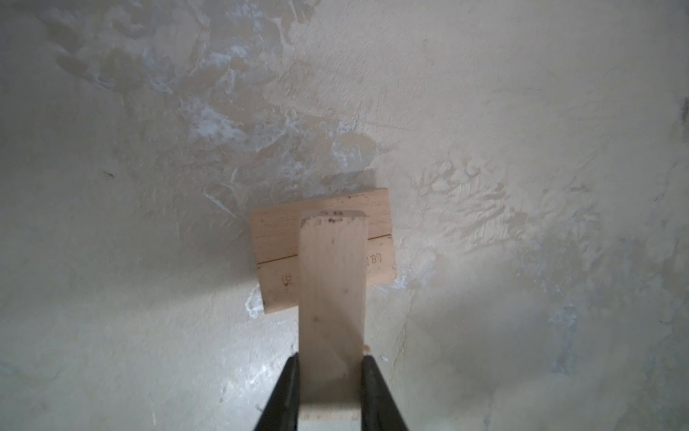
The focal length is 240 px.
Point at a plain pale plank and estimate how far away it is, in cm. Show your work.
Location: (333, 232)
Edge pixels: (298, 314), (364, 314)
Span in the image = 364 - 298 = 66 px
Real span ≈ 2.3 cm
Distance = focal length * real span / span in the image = 240 * 2.3 / 66 = 8.4 cm
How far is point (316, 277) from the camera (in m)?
0.084
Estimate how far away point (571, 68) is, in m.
0.182
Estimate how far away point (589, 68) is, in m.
0.186
